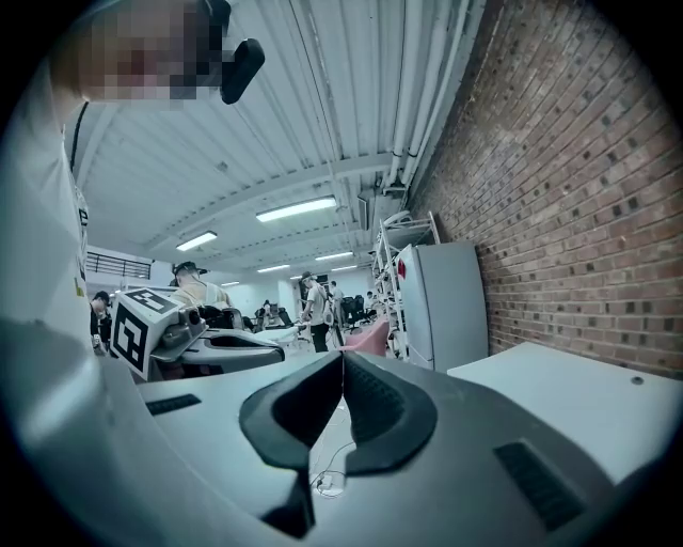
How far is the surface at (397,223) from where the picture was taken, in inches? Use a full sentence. The surface at (397,223) sits 67.2in from the camera.
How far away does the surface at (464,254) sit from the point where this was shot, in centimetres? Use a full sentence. Relative to the camera, the surface at (464,254) sits at a depth of 106.0cm.
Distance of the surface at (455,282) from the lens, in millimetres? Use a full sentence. The surface at (455,282) lies at roughly 1043mm from the camera.
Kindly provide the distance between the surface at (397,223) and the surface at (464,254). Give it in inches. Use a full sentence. The surface at (397,223) and the surface at (464,254) sit about 32.7in from each other.
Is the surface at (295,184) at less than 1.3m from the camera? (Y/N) N.
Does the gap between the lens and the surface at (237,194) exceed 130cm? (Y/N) Y.
